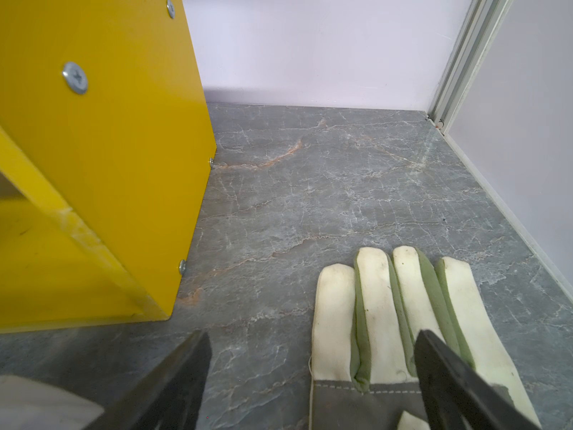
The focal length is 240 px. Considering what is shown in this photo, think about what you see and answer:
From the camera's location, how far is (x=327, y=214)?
0.24 m

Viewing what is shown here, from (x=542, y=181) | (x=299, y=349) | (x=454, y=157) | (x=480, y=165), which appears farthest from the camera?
(x=480, y=165)

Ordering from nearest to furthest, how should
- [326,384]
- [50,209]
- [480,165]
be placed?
[50,209] → [326,384] → [480,165]

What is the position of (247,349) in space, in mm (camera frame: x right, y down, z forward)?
(-25, 83, 166)

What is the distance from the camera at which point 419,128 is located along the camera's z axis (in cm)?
35.4

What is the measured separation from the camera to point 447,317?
6.25 inches

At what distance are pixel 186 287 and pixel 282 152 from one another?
18.9 centimetres

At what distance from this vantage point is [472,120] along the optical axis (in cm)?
34.6

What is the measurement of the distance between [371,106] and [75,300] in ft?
1.49

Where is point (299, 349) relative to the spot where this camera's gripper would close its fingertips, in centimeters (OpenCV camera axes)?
(-0.1, 3.6, 6.9)

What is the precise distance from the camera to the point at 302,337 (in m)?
0.17

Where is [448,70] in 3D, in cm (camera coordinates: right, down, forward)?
(27.6, -22.8, 37.6)

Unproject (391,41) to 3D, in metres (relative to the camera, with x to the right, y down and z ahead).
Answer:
(0.168, -0.255, 0.359)

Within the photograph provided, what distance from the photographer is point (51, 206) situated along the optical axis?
9.8 cm

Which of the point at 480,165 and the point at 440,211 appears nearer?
the point at 440,211

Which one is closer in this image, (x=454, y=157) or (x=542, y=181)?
(x=542, y=181)

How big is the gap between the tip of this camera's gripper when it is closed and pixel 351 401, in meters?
0.07

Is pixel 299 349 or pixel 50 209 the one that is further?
pixel 299 349

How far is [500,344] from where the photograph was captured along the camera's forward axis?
15.0 cm

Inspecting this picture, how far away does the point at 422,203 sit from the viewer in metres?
0.25

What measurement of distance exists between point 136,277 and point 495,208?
329 mm

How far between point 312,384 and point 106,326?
0.474 feet

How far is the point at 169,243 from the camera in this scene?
0.18m

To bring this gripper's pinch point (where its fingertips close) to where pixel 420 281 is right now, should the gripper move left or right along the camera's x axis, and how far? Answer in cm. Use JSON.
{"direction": "right", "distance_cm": 9.4}

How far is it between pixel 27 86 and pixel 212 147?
0.711 feet

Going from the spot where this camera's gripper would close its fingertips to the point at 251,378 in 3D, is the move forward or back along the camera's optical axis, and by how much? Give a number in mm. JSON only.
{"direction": "forward", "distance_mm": 60}

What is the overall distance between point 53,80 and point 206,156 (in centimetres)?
18.0
